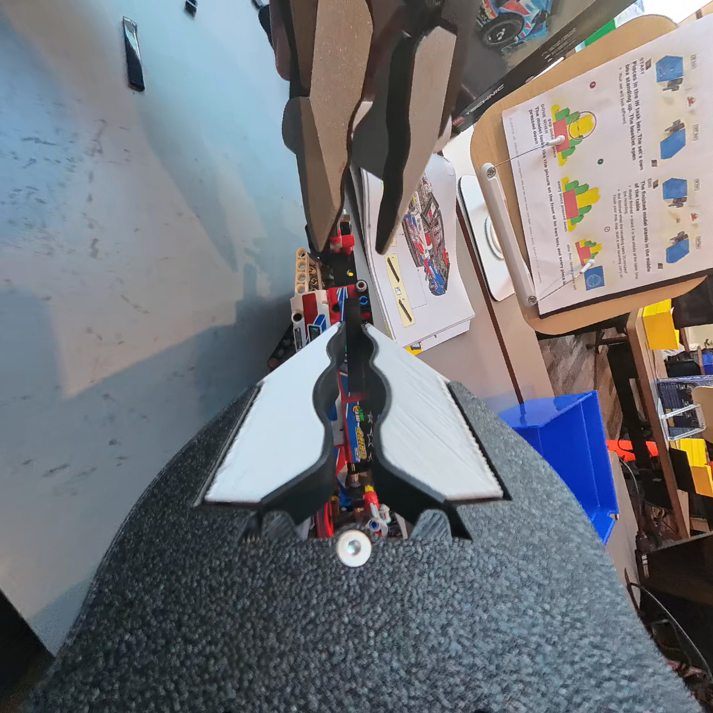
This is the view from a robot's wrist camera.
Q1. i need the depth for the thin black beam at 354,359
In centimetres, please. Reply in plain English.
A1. The distance from the camera to the thin black beam at 354,359 is 15 cm.

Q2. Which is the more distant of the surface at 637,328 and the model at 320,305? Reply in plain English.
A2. Between the surface at 637,328 and the model at 320,305, the greater distance from the camera belongs to the surface at 637,328.

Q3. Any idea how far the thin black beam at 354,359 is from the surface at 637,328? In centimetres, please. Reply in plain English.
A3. The segment joining the thin black beam at 354,359 and the surface at 637,328 has a length of 177 cm.

